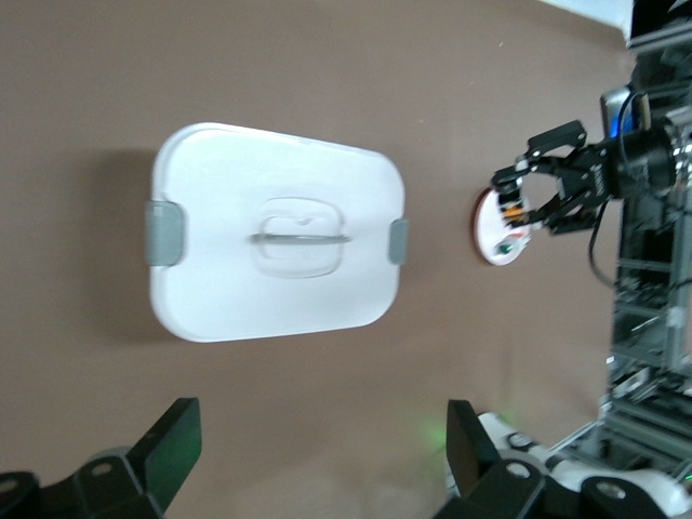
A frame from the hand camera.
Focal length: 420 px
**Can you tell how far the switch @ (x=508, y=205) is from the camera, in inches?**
22 in

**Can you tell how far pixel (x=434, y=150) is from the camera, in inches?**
32 in

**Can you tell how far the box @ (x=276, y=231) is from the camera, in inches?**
19 in

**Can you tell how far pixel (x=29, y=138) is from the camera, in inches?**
18 in

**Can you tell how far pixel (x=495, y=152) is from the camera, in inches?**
37 in

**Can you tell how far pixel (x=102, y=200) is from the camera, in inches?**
20 in

